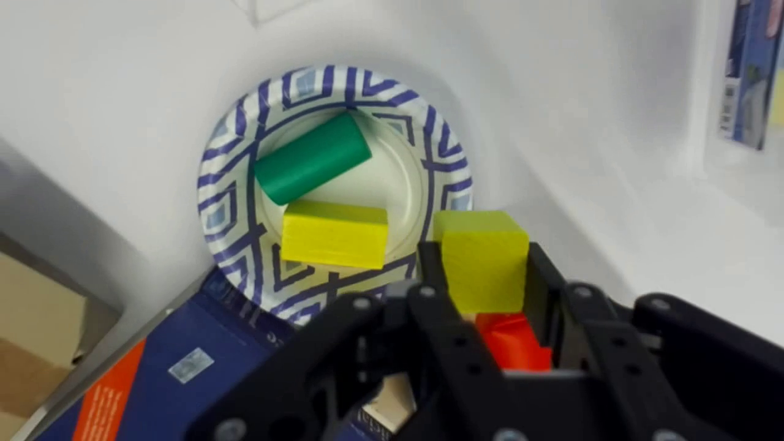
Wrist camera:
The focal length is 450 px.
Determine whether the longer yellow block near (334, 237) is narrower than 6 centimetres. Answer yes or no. yes
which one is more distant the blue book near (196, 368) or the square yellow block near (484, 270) the blue book
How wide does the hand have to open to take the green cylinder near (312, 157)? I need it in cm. ~2.9 centimetres
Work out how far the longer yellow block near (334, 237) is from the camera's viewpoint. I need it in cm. ~26.4 centimetres
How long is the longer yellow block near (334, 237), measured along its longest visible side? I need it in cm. ~6.2 centimetres
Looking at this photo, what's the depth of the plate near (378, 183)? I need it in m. ~0.281 metres
